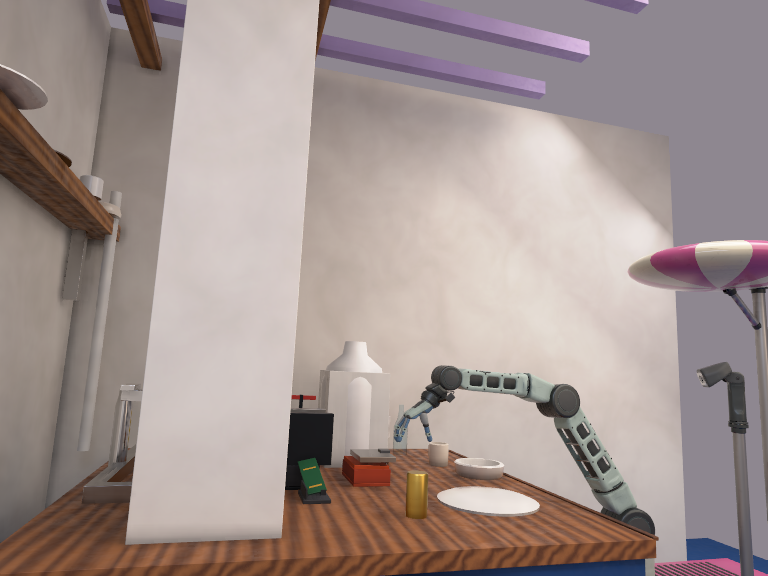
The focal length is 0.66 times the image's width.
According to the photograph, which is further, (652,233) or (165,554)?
(652,233)

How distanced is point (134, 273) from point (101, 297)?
0.780 feet

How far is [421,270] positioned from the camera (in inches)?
120.68

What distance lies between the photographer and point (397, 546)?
127.0cm

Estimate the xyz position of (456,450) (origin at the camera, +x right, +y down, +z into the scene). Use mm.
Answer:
(418, 938, 2972)

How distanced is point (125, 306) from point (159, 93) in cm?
116.7

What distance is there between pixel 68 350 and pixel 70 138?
100.4 centimetres

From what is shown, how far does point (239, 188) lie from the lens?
1.384m

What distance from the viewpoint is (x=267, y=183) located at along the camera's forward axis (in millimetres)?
1406

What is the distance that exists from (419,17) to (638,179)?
2.058 meters

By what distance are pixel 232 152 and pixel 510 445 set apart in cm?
242.0

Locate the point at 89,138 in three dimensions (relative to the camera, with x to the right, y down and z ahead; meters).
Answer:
(-1.472, -0.747, 2.574)

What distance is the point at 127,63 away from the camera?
276.9 cm

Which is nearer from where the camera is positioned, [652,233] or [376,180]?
[376,180]

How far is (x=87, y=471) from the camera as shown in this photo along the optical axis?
246.1 cm

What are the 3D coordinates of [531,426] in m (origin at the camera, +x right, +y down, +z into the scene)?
(0.894, 0.839, 3.120)

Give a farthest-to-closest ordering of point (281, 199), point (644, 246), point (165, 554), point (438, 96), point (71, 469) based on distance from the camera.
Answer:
point (644, 246), point (438, 96), point (71, 469), point (281, 199), point (165, 554)

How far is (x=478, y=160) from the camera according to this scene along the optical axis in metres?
3.273

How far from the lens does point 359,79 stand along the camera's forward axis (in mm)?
3125

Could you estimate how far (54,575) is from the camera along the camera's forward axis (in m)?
1.038

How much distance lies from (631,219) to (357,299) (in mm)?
2017

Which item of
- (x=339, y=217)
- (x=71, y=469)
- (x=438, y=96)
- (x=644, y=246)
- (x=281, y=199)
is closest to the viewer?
(x=281, y=199)

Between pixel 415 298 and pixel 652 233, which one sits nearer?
pixel 415 298
